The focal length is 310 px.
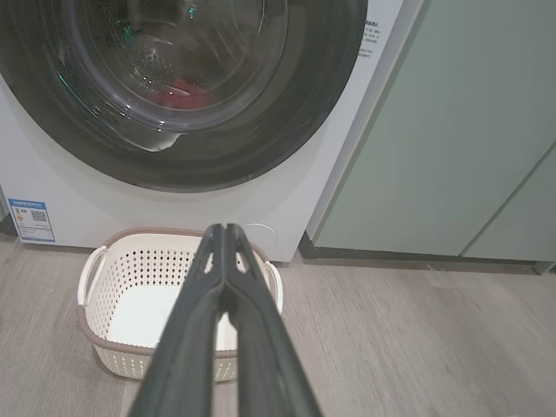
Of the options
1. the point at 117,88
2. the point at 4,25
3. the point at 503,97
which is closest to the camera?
the point at 4,25

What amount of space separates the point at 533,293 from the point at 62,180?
1.247 metres

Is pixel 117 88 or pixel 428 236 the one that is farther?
pixel 428 236

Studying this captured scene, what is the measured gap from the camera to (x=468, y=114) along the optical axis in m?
0.574

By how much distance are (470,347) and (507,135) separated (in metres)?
0.464

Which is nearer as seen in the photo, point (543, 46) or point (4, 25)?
point (4, 25)

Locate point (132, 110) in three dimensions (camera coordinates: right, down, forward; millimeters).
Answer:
(-236, -160, 467)

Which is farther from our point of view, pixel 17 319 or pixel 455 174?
pixel 455 174

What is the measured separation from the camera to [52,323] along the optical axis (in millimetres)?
512

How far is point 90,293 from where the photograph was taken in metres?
0.442

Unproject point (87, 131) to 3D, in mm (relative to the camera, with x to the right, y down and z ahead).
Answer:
(-292, -118, 432)

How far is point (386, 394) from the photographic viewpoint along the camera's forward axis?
603mm

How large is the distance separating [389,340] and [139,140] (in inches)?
25.35

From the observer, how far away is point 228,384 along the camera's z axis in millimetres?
526

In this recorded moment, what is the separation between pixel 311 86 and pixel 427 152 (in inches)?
11.46

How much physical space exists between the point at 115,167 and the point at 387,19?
46.2cm

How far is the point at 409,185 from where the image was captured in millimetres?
662

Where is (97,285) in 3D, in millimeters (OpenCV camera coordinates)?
(-293, 127, 468)

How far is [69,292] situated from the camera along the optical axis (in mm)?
566

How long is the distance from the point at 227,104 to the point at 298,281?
0.450 m

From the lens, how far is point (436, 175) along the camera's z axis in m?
0.658

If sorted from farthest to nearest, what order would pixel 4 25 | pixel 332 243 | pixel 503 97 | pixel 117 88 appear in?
pixel 332 243, pixel 503 97, pixel 117 88, pixel 4 25

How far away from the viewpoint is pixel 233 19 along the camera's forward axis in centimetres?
41.3
